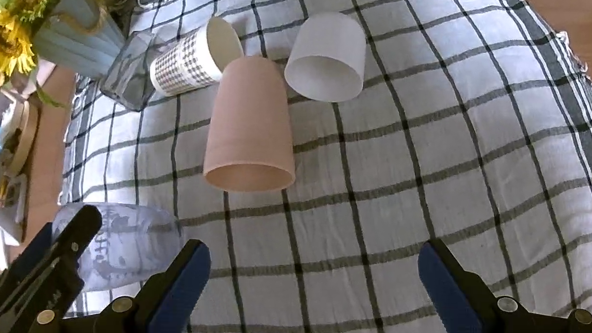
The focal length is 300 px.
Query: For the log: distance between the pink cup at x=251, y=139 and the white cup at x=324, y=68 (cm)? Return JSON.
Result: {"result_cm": 8.9}
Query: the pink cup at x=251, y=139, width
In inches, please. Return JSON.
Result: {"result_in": 2.5}
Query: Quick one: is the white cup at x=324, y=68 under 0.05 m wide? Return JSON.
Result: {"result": false}
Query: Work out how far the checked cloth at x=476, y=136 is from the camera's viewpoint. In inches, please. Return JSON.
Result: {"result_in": 9.4}
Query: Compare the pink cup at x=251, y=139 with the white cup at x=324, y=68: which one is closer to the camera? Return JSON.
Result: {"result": "pink cup"}
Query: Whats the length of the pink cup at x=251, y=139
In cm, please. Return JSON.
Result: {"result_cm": 11.9}
